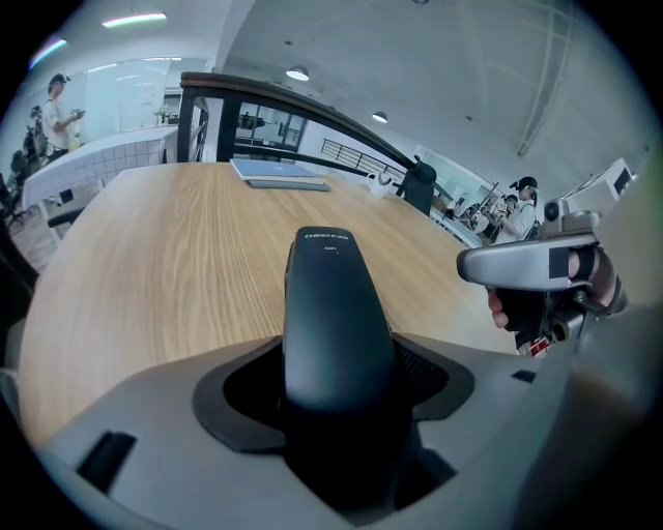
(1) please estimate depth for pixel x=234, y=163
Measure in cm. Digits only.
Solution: 29.0
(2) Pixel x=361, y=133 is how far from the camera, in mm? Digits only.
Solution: 643
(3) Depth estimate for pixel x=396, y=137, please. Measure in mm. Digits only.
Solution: 4234
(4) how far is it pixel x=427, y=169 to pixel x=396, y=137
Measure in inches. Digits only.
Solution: 193.8
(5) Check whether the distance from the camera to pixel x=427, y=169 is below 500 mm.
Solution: No.
